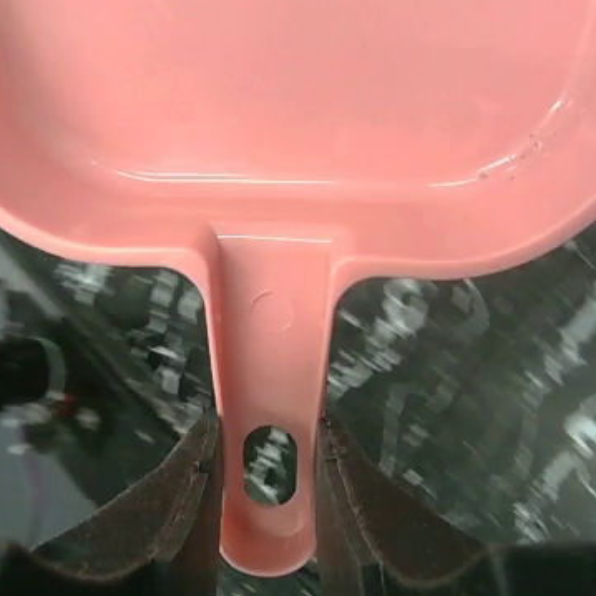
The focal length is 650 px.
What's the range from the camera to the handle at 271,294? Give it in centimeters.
13.7
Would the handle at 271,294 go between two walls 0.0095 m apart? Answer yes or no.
No.
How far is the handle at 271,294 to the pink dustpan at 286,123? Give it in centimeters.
3.8
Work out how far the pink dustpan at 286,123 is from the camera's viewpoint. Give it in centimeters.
14.2
